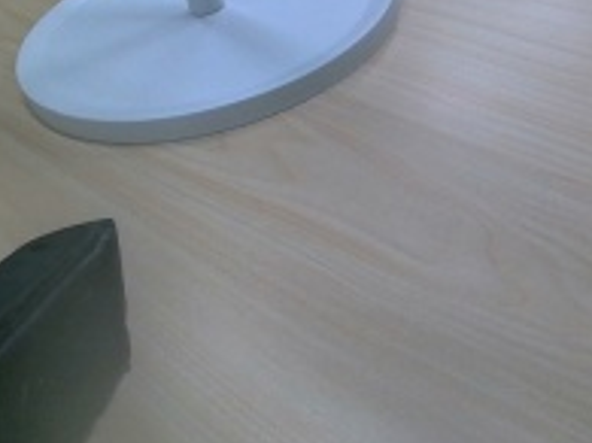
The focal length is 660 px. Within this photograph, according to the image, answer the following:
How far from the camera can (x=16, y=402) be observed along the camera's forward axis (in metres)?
0.068

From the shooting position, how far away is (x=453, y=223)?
0.224 metres

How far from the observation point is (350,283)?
214 millimetres

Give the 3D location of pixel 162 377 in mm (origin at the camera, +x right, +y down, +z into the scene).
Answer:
(-39, 47, 206)

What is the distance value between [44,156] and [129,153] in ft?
0.141

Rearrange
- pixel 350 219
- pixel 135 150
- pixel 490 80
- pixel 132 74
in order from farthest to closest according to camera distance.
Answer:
pixel 132 74
pixel 135 150
pixel 490 80
pixel 350 219

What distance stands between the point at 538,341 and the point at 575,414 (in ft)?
0.078

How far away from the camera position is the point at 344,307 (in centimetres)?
20.8

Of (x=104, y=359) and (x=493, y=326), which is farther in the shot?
(x=493, y=326)

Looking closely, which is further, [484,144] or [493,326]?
[484,144]

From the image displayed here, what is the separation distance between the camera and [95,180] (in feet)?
0.945

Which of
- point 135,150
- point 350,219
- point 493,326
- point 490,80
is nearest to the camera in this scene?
point 493,326

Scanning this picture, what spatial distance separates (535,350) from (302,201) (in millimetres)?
103

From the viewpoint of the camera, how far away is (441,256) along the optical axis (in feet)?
0.701

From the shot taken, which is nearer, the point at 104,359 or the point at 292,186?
the point at 104,359

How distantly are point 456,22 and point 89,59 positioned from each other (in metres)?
0.188

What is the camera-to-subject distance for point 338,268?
221 millimetres

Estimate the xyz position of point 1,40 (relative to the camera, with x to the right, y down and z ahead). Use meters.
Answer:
(-0.176, -0.110, 0.416)

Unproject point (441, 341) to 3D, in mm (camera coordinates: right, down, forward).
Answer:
(43, 35, 191)

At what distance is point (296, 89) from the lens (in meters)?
0.292

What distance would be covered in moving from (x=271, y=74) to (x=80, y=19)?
0.153 metres

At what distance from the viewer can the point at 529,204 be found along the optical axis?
0.221 meters
